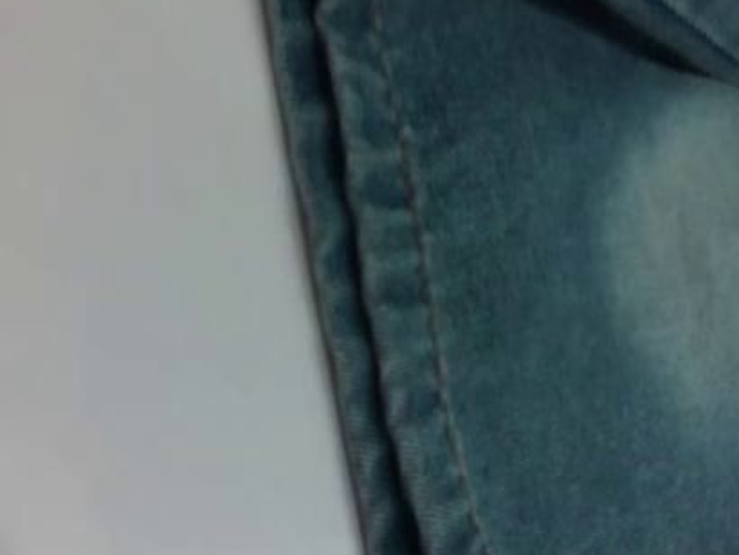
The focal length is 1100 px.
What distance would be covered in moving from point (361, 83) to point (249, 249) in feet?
0.128

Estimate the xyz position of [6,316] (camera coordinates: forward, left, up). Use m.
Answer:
(0.151, 0.049, -0.005)

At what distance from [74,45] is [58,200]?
0.079 ft

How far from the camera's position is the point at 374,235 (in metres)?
0.197

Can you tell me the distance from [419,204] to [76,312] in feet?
0.239

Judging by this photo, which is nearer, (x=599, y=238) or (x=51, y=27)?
(x=51, y=27)

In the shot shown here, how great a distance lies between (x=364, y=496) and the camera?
0.635 feet

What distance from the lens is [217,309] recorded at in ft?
0.580

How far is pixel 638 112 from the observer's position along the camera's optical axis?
272 mm

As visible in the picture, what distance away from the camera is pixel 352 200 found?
19.6 cm

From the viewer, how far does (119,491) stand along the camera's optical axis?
0.160m

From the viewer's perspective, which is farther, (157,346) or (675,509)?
(675,509)

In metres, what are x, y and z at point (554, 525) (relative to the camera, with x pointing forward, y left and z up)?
(0.224, -0.038, -0.051)

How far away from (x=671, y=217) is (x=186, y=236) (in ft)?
0.487

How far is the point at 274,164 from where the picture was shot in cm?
19.0

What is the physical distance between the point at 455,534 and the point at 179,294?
70 mm

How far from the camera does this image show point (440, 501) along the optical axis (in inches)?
7.89

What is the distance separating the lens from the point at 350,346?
194mm

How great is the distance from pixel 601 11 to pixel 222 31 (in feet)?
0.382

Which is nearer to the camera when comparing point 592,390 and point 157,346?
point 157,346

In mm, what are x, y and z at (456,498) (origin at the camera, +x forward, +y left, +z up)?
(203, -16, -41)
